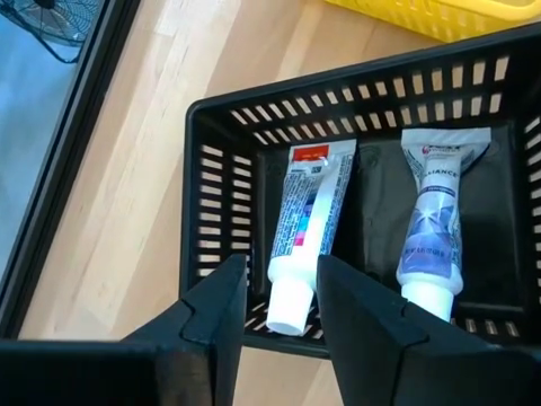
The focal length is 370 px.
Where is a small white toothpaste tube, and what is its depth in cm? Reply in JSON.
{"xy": [319, 161], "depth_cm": 19.1}
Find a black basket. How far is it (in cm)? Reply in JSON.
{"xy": [512, 80], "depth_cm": 13.3}
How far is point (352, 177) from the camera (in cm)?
19.0
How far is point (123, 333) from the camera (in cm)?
25.8
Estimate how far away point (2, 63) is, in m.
2.018
